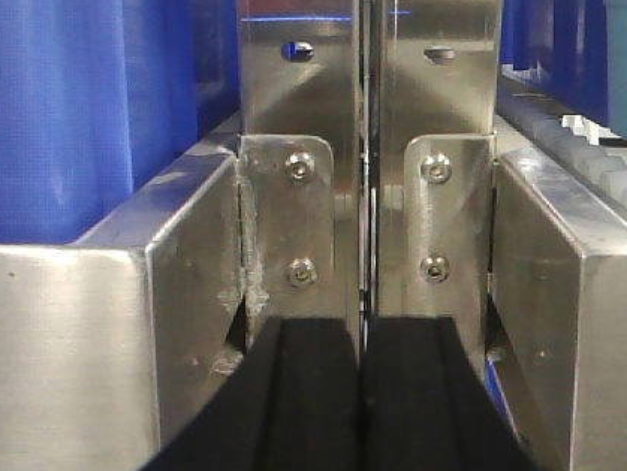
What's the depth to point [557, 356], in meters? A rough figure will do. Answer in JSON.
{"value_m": 0.22}
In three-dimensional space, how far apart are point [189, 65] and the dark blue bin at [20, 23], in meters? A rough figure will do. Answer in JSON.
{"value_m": 0.12}
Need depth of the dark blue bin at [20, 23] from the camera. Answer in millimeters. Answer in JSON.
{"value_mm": 217}
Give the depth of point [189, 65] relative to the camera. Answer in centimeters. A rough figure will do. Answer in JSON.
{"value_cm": 34}
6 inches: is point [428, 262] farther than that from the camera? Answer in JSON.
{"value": true}
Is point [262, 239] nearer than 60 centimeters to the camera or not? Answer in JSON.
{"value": true}
